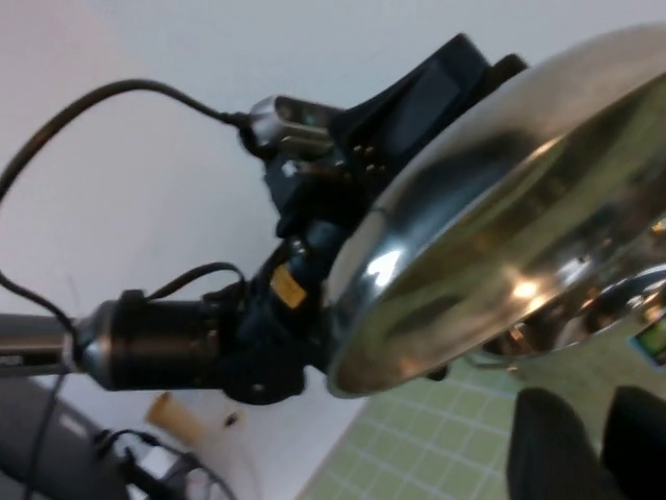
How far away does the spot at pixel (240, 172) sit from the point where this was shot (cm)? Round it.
117
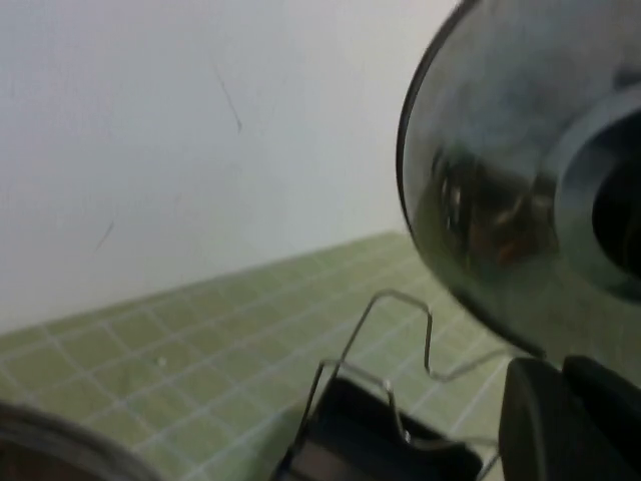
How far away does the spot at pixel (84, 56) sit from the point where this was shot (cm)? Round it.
41
